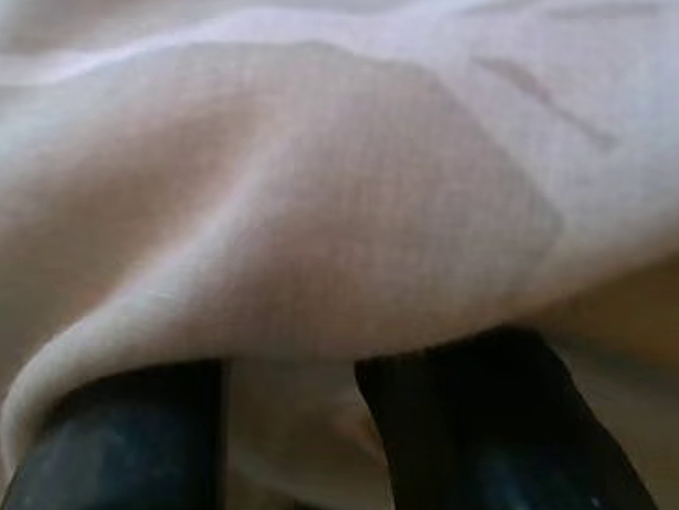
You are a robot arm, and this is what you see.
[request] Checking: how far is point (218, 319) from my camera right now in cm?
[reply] approx. 6.0 centimeters
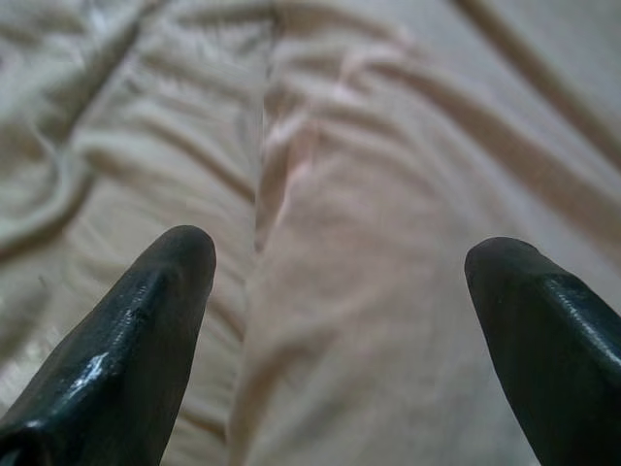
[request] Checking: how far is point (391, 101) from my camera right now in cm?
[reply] approx. 19.4 centimeters
